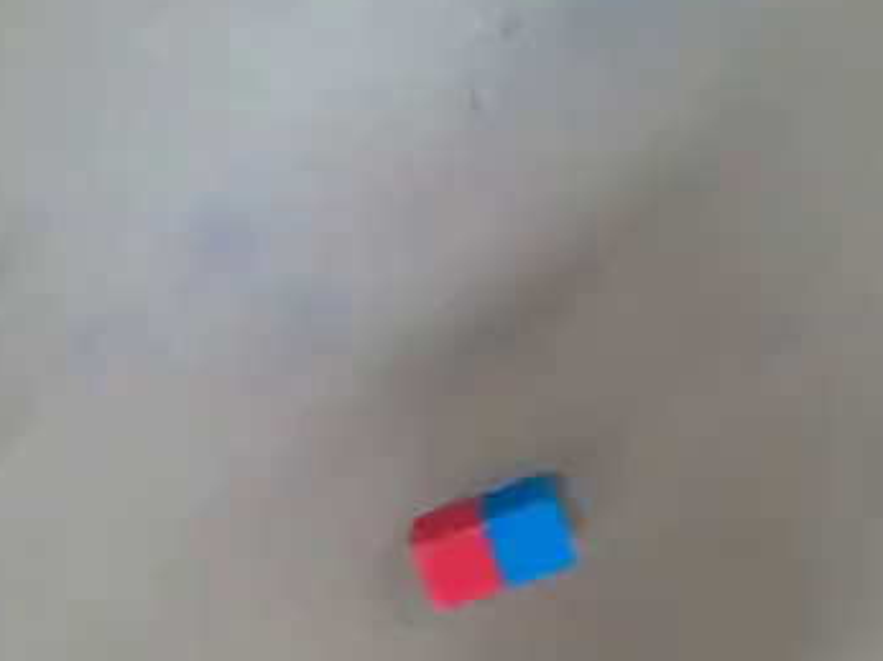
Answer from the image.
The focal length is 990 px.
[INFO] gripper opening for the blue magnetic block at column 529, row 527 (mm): 36
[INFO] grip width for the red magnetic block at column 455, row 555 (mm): 34
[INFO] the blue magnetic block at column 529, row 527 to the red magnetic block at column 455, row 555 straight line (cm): 3.6
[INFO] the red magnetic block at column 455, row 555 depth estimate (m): 0.454
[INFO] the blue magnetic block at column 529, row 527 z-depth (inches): 17.8
